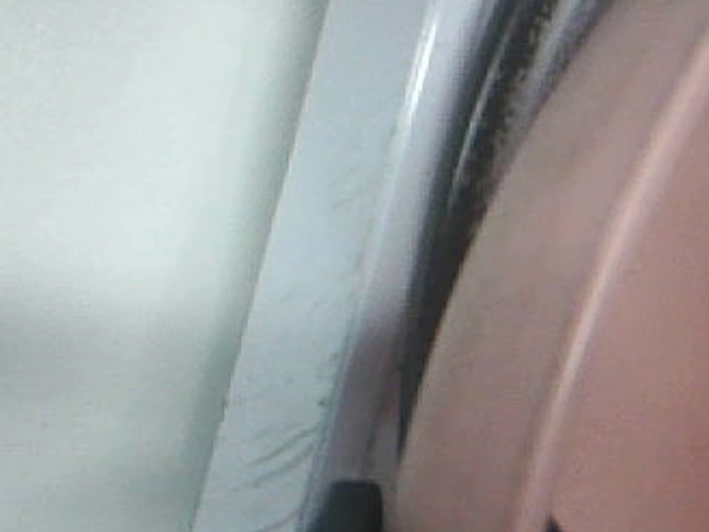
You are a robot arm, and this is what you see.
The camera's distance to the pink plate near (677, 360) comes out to 0.15 m.
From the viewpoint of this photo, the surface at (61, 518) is 0.18 m away.
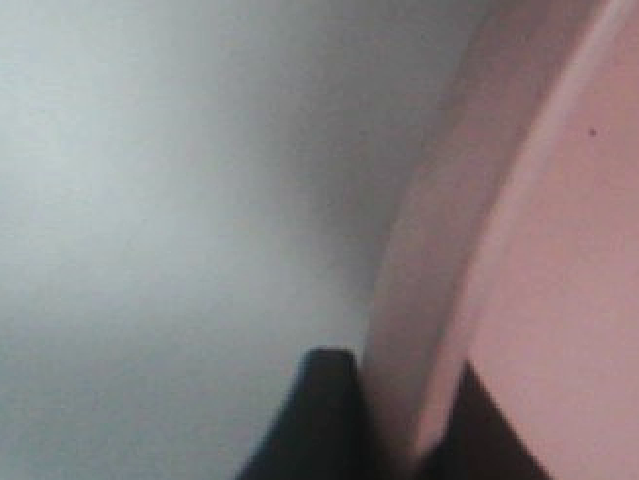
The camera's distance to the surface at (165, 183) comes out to 0.19 m.
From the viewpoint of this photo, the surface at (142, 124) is 0.19 m away.
